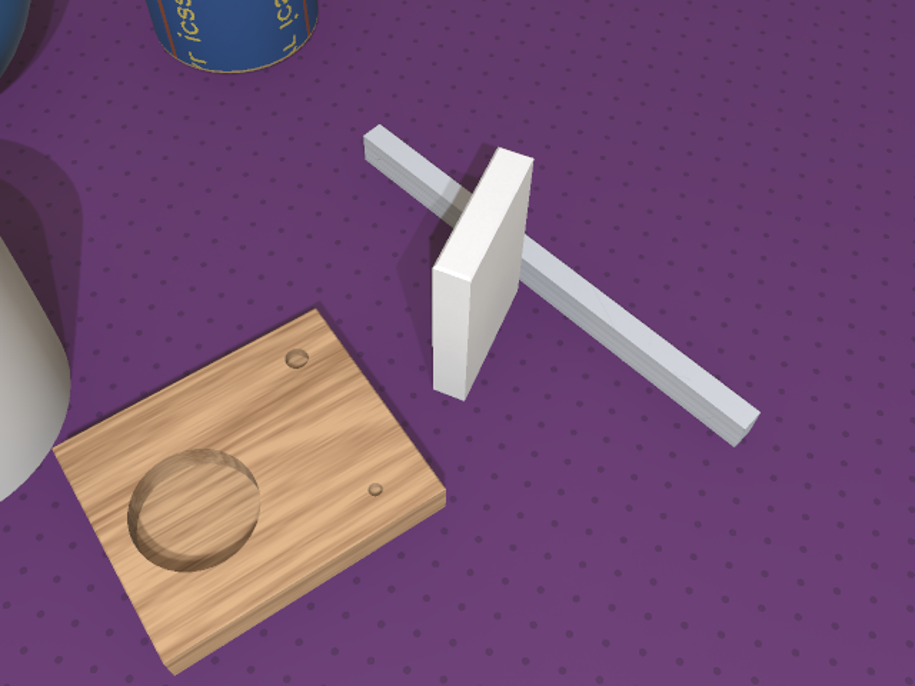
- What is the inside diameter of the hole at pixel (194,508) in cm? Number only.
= 3.8
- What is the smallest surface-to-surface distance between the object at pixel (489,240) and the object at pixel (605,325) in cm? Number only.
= 0.4
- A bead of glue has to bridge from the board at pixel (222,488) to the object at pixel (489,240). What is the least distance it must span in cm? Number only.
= 1.9
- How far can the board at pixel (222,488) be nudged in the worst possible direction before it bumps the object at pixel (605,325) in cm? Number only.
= 6.2
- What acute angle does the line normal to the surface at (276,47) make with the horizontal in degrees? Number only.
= 0
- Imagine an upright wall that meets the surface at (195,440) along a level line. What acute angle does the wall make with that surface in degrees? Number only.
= 89
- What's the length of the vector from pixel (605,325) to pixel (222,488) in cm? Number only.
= 13.1
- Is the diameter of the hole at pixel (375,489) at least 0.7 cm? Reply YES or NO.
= NO
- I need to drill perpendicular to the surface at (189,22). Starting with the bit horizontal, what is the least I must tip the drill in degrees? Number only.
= 0
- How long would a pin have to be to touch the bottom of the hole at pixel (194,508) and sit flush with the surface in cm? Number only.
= 1.1
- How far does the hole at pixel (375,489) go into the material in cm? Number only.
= 0.3
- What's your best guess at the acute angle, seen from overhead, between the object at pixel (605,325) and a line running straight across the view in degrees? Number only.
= 44
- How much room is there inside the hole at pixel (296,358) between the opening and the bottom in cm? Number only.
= 0.5
